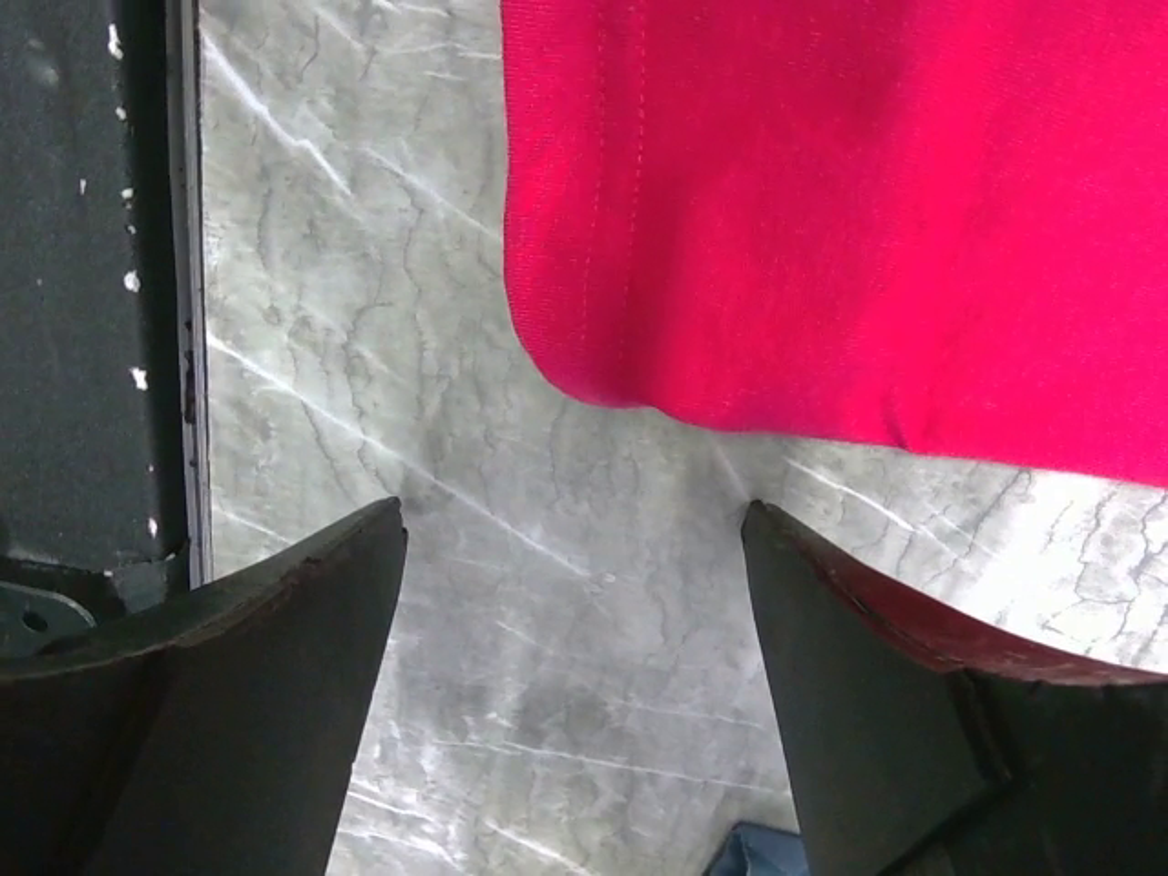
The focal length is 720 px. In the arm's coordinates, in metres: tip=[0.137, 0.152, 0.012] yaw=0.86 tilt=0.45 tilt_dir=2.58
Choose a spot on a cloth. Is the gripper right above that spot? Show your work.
Cloth: at (853, 219)
Where the gripper would land: (574, 514)
Gap right in the picture ~ 0.047 m
Gap up in the picture ~ 0.062 m
Picture right, in the arm's axes = (cos(yaw), sin(yaw)) = (cos(0.86), sin(0.86)) = (0.652, 0.758)
Picture up, in the arm's axes = (-sin(yaw), cos(yaw)) = (-0.758, 0.652)
Move = gap right * picture right + gap up * picture up = 0.047 * (0.652, 0.758) + 0.062 * (-0.758, 0.652) = (-0.016, 0.076) m
Goal = tip + move = (0.137, 0.152) + (-0.016, 0.076) = (0.121, 0.228) m
Length of the move = sqrt((-0.016)**2 + 0.076**2) = 0.078 m
Lined up (within 0.02 m)? 0.078 >= 0.02, so no
